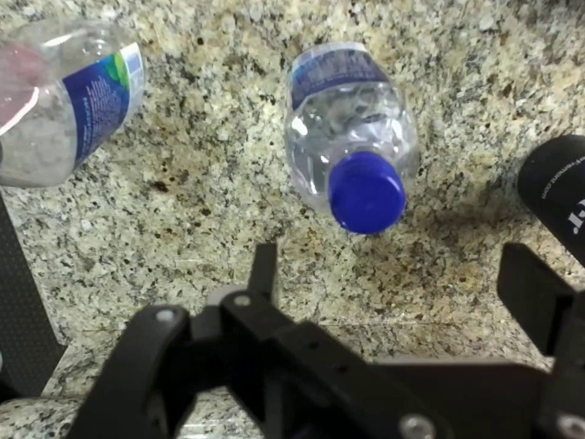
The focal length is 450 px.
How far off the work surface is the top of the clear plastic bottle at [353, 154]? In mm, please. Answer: 178
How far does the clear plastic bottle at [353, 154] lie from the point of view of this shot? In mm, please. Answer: 190
